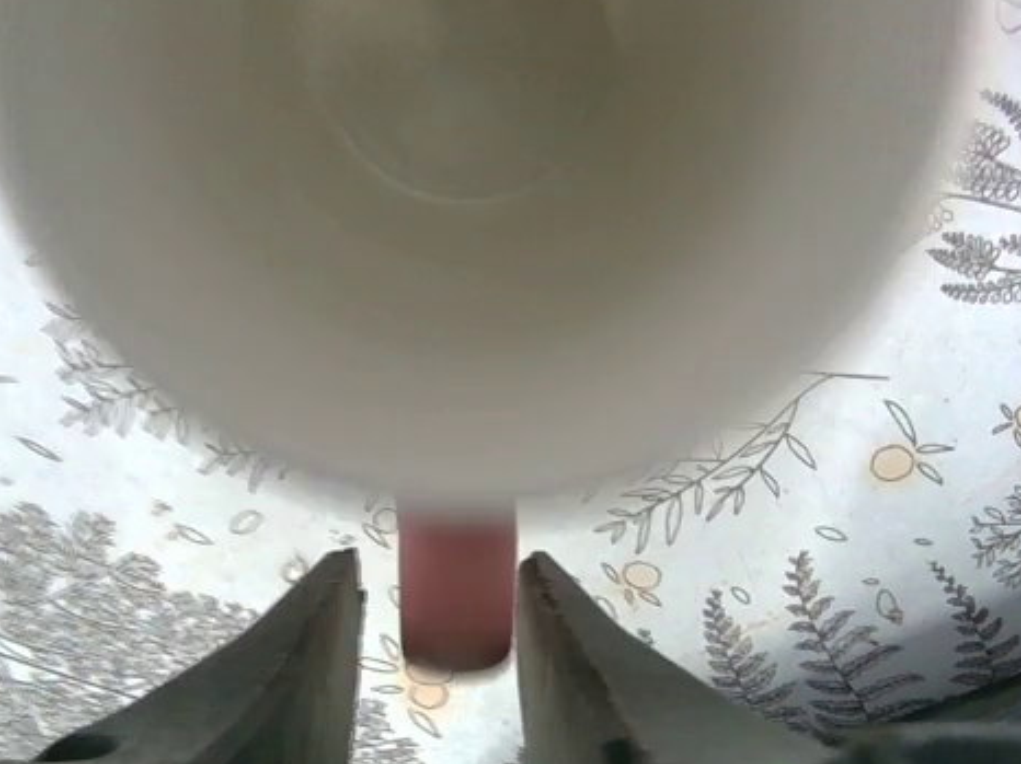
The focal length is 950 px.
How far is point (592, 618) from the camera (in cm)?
11.0
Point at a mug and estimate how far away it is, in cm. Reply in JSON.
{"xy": [467, 180], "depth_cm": 17.5}
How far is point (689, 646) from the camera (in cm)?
21.1
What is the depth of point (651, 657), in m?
0.098
